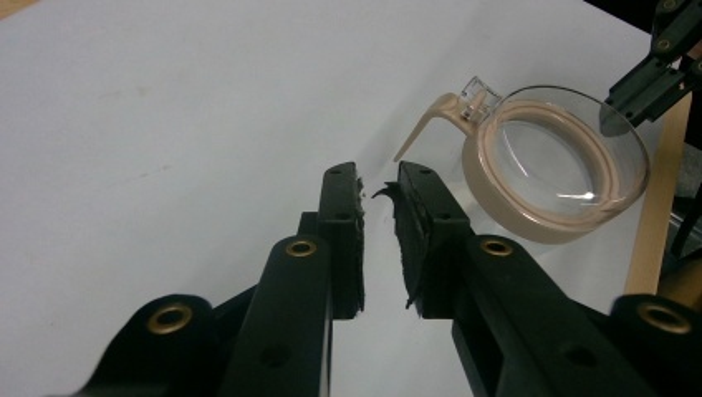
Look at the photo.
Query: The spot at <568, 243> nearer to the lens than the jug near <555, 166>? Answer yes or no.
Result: no
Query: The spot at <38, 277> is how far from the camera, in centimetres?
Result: It's 19.7 cm away.
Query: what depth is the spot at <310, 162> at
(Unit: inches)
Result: 10.4 in or so.
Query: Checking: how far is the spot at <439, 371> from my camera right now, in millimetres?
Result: It's 213 mm away.
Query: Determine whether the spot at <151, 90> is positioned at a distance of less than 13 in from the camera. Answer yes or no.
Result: yes
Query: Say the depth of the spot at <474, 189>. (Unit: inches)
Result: 7.1 in from the camera.
